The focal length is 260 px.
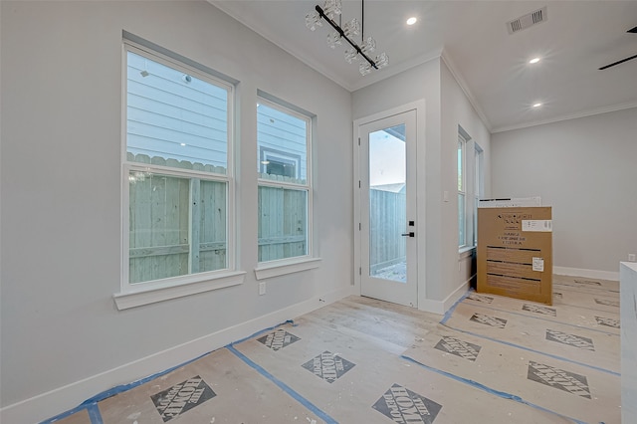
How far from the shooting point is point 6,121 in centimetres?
133

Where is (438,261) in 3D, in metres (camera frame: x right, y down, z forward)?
(1.32, 0.54, 2.91)

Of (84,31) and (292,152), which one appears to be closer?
(84,31)

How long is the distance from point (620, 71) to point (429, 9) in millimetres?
2980

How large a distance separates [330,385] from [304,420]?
0.32 m

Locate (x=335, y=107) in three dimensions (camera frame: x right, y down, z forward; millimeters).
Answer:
(227, -1355, 3432)

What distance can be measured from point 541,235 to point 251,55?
3.88 meters

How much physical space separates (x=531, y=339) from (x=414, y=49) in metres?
3.04

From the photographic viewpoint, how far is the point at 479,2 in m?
2.26

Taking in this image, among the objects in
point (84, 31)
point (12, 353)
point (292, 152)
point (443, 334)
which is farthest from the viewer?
point (292, 152)

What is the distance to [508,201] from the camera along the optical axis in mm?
3529

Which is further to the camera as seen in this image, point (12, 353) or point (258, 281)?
point (258, 281)

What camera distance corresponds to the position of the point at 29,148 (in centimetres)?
140

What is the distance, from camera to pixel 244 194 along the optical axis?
2391mm

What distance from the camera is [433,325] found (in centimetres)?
257

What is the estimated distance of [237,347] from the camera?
217 cm

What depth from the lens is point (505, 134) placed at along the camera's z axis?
5.36 metres

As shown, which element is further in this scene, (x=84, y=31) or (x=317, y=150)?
(x=317, y=150)

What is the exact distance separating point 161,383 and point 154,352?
210 mm

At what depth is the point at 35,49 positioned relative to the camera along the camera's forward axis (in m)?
1.43

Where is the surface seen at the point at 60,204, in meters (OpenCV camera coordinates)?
(-1.46, -0.04, 1.49)

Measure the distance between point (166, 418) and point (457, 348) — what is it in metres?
2.06

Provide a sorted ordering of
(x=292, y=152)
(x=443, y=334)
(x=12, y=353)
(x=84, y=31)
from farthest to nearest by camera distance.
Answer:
(x=292, y=152)
(x=443, y=334)
(x=84, y=31)
(x=12, y=353)
